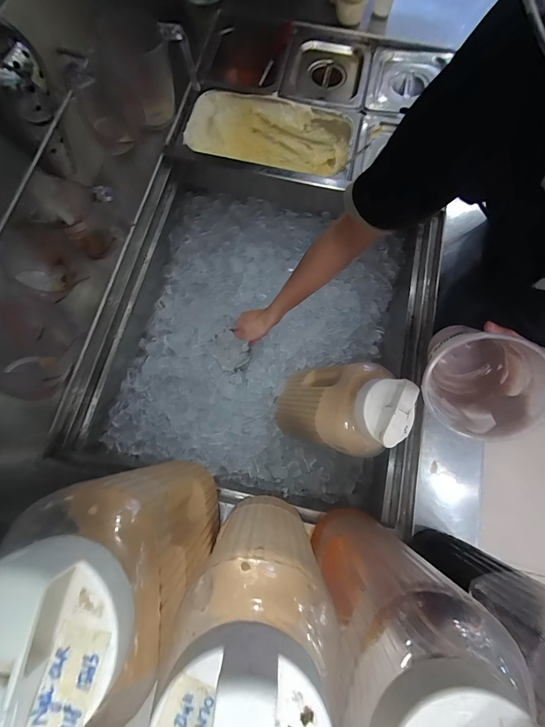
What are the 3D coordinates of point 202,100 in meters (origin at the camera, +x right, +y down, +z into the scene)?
(-0.134, -0.500, 0.574)

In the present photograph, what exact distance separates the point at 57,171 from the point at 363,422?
0.54 m

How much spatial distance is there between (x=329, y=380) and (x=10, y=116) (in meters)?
0.53

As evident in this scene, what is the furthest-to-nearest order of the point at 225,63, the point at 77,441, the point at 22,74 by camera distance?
the point at 225,63 → the point at 77,441 → the point at 22,74

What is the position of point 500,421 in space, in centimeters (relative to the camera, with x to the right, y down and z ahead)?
(20.3, 5.1, 26.8)

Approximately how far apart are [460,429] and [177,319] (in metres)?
0.51

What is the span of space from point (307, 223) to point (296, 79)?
280mm

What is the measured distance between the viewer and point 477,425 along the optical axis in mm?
275

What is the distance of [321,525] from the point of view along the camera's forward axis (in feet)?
1.19

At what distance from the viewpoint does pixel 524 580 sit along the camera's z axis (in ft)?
0.84

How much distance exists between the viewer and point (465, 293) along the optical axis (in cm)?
49.0

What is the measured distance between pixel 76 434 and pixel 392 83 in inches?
33.81

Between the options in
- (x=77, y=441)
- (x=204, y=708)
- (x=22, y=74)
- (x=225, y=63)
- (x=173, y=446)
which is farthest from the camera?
(x=225, y=63)

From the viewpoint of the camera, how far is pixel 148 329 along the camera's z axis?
587 mm

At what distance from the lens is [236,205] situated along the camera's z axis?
0.63m

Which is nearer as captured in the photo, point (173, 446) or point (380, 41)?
point (173, 446)

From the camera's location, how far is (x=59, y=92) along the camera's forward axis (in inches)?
15.76

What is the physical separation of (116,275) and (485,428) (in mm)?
524

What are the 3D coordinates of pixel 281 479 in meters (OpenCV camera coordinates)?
(0.016, 0.209, 0.543)

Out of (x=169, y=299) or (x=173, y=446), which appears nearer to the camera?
(x=173, y=446)

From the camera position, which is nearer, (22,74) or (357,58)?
(22,74)

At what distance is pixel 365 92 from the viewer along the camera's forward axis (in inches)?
23.66

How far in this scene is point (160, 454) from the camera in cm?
51.2
